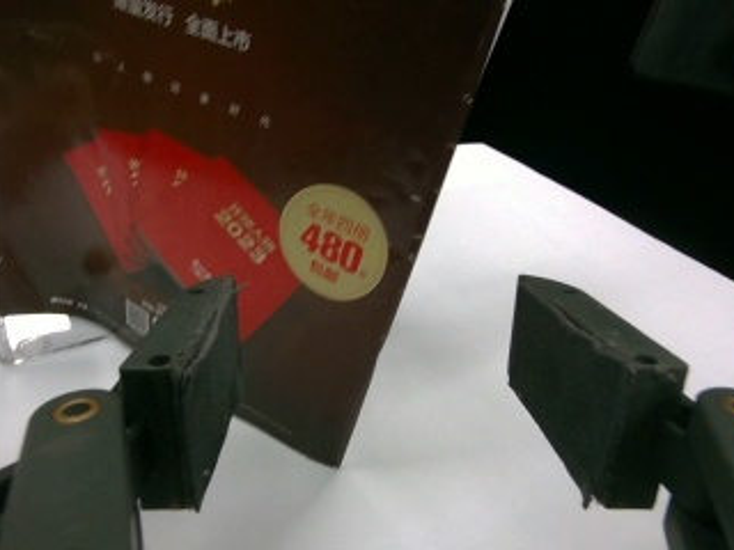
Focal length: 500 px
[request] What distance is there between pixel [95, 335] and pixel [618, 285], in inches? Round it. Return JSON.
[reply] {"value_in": 16}
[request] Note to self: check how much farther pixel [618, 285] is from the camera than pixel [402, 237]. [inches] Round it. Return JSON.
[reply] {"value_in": 11}
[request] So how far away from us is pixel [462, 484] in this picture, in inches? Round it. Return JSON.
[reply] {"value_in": 10}
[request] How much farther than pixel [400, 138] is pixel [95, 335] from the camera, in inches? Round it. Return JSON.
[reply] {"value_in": 4}
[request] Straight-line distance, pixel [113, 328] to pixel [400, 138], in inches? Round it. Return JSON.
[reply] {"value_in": 8}
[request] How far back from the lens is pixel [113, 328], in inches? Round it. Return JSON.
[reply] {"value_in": 10}
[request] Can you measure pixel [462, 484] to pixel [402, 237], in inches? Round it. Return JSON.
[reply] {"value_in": 6}
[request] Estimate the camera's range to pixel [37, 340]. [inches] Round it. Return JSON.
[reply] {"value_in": 10}
